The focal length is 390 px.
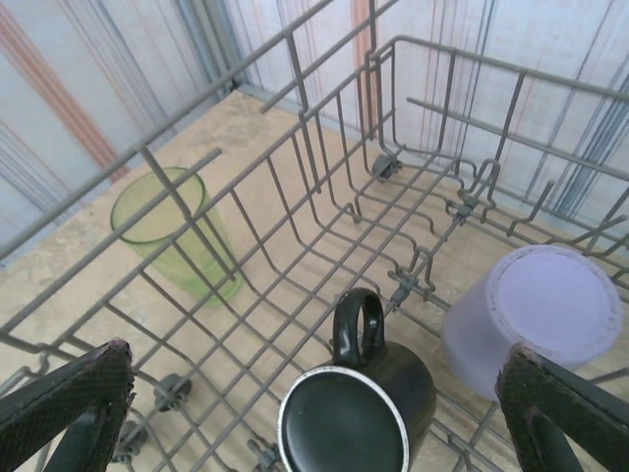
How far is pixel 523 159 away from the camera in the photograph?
0.41m

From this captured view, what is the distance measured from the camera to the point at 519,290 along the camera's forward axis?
19.6 centimetres

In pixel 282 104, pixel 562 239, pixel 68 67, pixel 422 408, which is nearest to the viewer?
pixel 422 408

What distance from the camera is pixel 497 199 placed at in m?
0.43

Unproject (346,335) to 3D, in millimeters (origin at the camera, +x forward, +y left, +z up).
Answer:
(235, -21, -62)

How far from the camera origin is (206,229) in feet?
1.13

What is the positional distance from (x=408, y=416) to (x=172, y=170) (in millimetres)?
273

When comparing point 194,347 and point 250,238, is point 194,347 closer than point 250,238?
Yes

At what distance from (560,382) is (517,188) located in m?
0.41

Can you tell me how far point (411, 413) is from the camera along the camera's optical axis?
218 millimetres

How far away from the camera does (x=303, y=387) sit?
229 mm

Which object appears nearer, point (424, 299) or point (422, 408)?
point (422, 408)

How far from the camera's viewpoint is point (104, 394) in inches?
3.19

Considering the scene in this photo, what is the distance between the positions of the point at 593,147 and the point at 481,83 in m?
0.12

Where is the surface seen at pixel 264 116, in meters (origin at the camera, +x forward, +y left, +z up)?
(0.595, 0.073, 0.180)

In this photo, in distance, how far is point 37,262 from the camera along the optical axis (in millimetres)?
499

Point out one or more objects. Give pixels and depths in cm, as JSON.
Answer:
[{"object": "lavender cup", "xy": [536, 315], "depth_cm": 18.9}, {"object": "mug", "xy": [359, 408], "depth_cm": 21.5}]

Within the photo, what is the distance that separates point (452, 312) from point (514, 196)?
7.29 inches
